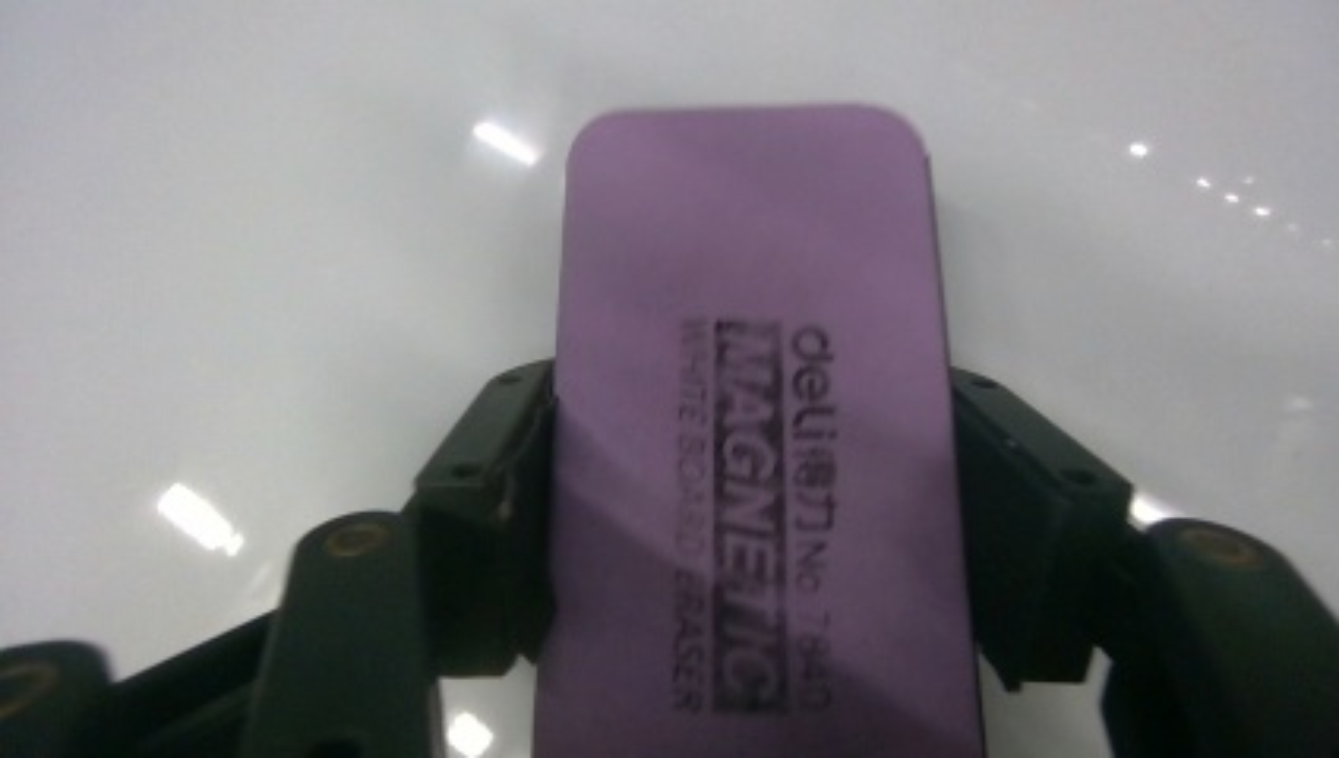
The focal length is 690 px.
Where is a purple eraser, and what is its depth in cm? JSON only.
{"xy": [759, 636], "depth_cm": 7.4}
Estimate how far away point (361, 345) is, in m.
0.122
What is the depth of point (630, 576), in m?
0.076
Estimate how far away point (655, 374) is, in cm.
8.1
